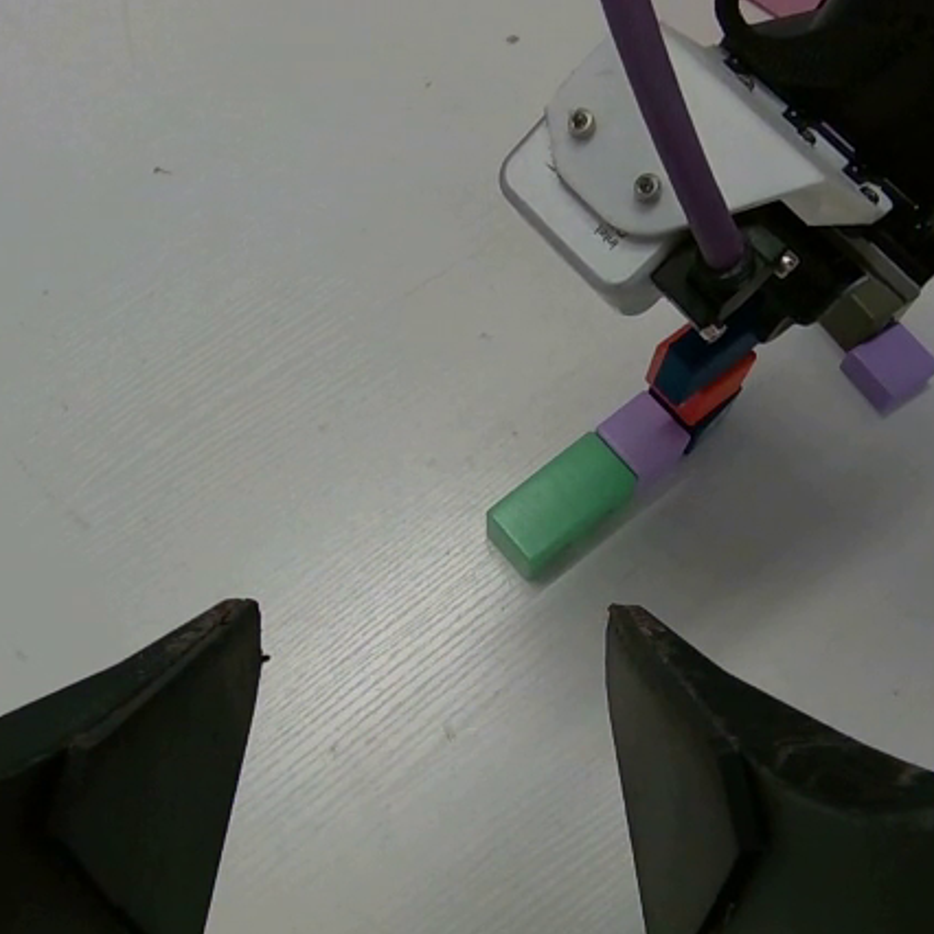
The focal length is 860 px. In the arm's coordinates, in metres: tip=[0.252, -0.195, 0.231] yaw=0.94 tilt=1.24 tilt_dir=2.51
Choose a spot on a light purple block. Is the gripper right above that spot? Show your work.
Light purple block: at (893, 365)
Where the gripper would land: (450, 751)
Gap right in the image ≈ 0.201 m
Gap up in the image ≈ 0.169 m
Image right, in the arm's axes = (cos(yaw), sin(yaw)) = (cos(0.94), sin(0.94)) = (0.590, 0.808)
Image up, in the arm's axes = (-sin(yaw), cos(yaw)) = (-0.808, 0.590)
Move = gap right × image right + gap up × image up = 0.201 × (0.590, 0.808) + 0.169 × (-0.808, 0.590) = (-0.018, 0.262) m
Target = tip + move = (0.252, -0.195) + (-0.018, 0.262) = (0.234, 0.067) m
Length of the move = √((-0.018)² + 0.262²) = 0.263 m
Lined up (within 0.02 m)? 0.263 ≥ 0.02, so no
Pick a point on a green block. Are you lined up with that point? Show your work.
Green block: at (586, 483)
Where the gripper would land: (450, 751)
Gap right in the image ≈ 0.056 m
Gap up in the image ≈ 0.106 m
Image right, in the arm's axes = (cos(yaw), sin(yaw)) = (cos(0.94), sin(0.94)) = (0.590, 0.808)
Image up, in the arm's axes = (-sin(yaw), cos(yaw)) = (-0.808, 0.590)
Move = gap right × image right + gap up × image up = 0.056 × (0.590, 0.808) + 0.106 × (-0.808, 0.590) = (-0.053, 0.108) m
Target = tip + move = (0.252, -0.195) + (-0.053, 0.108) = (0.199, -0.087) m
Length of the move = √((-0.053)² + 0.108²) = 0.120 m
Lined up (within 0.02 m)? 0.120 ≥ 0.02, so no
